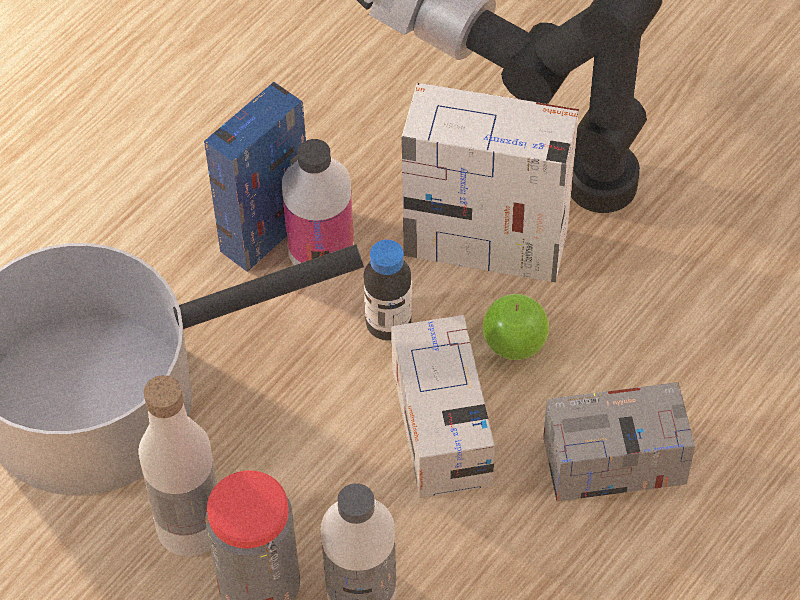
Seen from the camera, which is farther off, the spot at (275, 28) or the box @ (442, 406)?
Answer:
The spot at (275, 28)
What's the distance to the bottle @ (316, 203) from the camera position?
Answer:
About 1.89 m
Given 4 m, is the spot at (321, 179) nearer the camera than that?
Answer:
Yes
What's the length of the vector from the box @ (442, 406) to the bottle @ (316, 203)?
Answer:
About 0.23 m
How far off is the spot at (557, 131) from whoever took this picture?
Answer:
About 1.84 m
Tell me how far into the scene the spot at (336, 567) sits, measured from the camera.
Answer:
About 1.71 m
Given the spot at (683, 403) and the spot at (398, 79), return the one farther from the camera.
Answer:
The spot at (398, 79)
